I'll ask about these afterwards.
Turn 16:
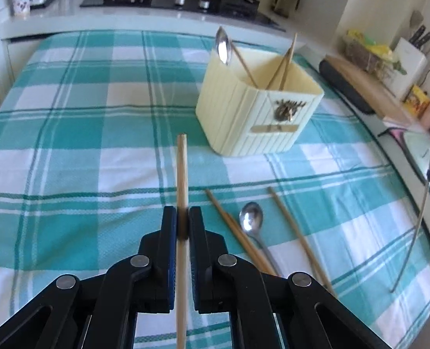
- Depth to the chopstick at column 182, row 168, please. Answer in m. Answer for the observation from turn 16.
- 0.143 m
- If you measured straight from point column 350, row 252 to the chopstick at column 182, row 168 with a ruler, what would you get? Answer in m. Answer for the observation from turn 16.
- 0.317 m
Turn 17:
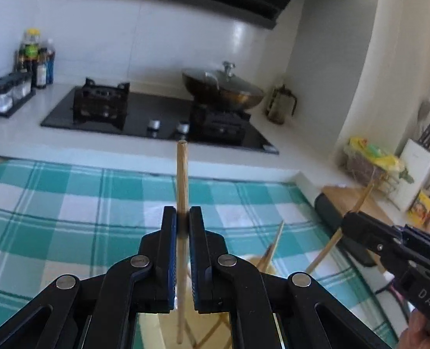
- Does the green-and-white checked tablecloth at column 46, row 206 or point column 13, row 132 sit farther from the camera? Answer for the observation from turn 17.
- point column 13, row 132
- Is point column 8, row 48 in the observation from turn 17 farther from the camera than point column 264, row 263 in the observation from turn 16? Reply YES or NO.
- YES
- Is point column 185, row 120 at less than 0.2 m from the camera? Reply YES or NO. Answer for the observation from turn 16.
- NO
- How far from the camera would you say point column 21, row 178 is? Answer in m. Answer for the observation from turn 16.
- 0.236 m
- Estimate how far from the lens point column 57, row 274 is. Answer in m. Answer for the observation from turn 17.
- 0.292 m
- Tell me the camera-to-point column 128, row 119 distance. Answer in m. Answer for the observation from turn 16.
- 0.351 m
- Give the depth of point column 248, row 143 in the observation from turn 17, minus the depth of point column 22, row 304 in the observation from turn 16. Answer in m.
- 0.640 m
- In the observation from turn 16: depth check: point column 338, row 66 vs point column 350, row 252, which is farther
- point column 338, row 66
